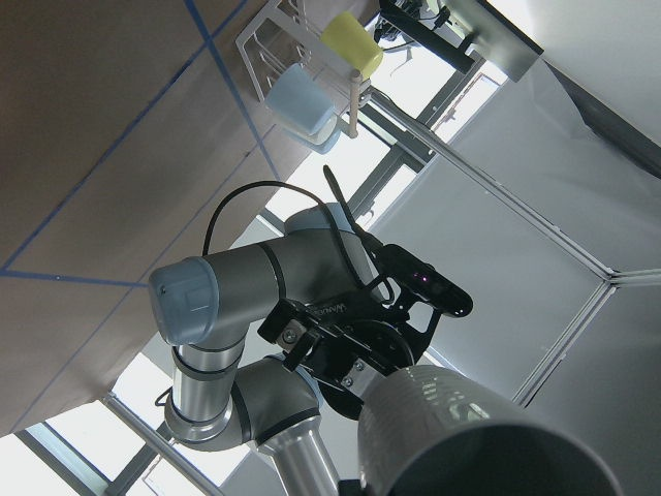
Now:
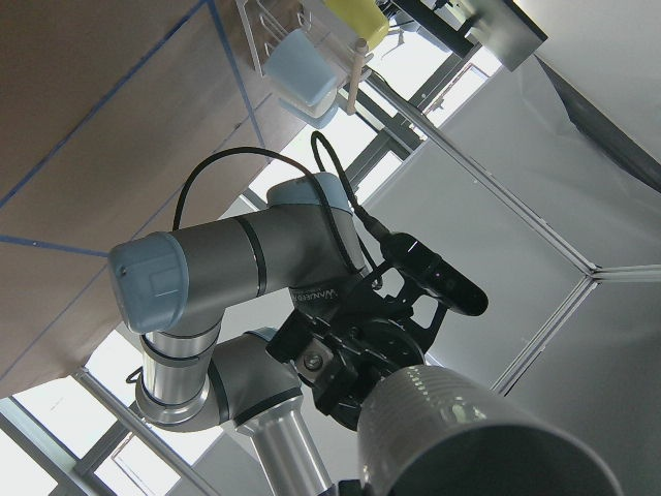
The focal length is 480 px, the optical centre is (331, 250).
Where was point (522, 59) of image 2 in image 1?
[524, 70]
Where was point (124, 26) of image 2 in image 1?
[131, 75]
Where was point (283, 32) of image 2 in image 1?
[282, 67]
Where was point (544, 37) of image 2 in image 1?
[540, 51]
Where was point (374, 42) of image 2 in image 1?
[369, 70]
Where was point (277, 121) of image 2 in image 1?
[285, 146]
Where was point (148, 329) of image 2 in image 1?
moved
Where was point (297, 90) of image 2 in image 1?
[298, 121]
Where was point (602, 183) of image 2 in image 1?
[621, 185]
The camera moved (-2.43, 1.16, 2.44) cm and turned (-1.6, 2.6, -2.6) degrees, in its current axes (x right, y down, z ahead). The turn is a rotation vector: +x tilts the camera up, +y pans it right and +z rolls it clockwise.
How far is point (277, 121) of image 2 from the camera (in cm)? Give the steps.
Match in image 1: (285, 146)
Lens distortion: small
With the camera's turn undone = (285, 146) rotated by (1.6, -2.6, 2.6) degrees = (268, 129)
Disparity in x = 268 - 277 = -9 px, too small to triangulate
Depth ≈ 115.2 cm
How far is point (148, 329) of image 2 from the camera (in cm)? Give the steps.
Match in image 1: it moved, so can't triangulate
Depth ≈ 40.0 cm
